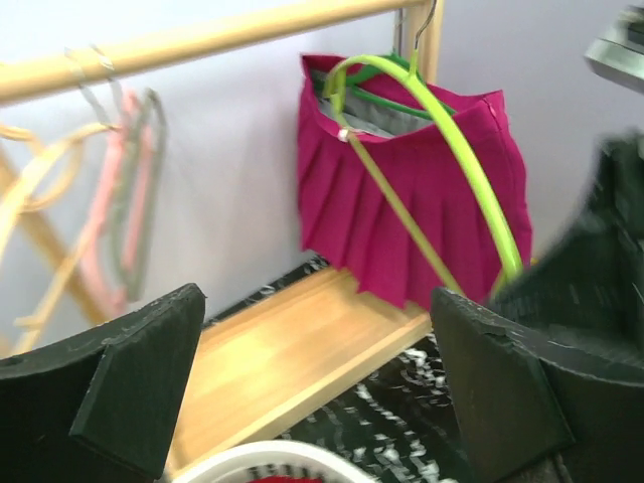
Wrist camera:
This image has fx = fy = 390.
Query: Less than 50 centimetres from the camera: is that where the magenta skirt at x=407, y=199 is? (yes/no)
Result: no
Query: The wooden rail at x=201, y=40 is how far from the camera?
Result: approx. 37.9 centimetres
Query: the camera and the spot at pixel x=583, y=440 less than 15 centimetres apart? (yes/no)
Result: yes
